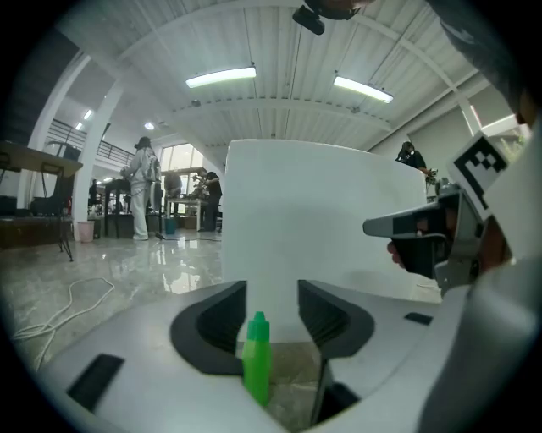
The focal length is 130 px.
Query: Which is further off, the spot at pixel column 248, row 154 or the spot at pixel column 240, row 126?
Result: the spot at pixel column 240, row 126
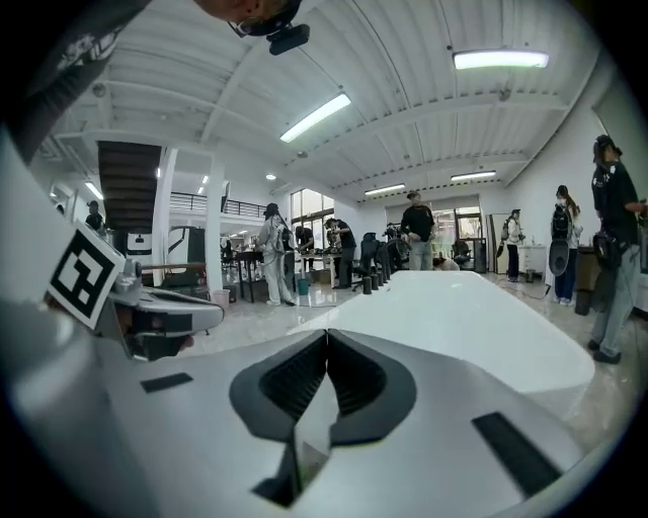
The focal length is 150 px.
Query: Which is further off, the spot at pixel column 228, row 250 or the spot at pixel column 434, row 146?
Result: the spot at pixel column 228, row 250
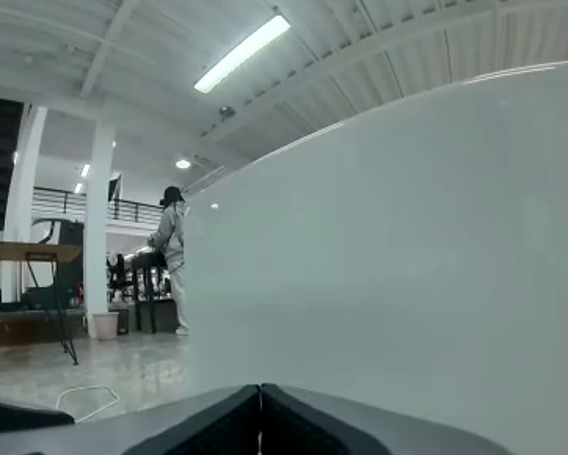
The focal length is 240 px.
Query: Which is further off, the spot at pixel column 276, row 120 or the spot at pixel column 58, row 396?
Result: the spot at pixel column 276, row 120
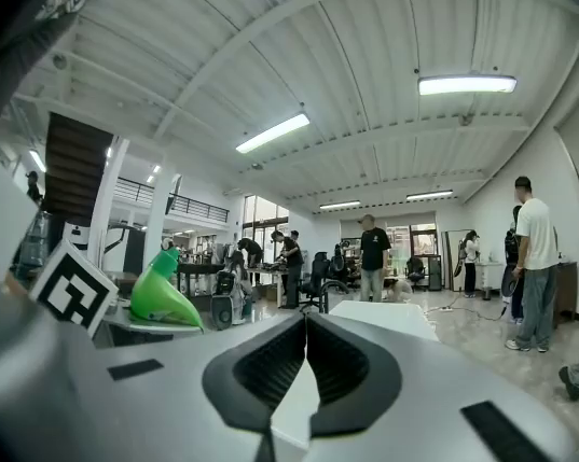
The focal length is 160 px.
Query: Which is further off, the spot at pixel column 222, row 177 or the spot at pixel column 439, row 128?
Result: the spot at pixel column 222, row 177
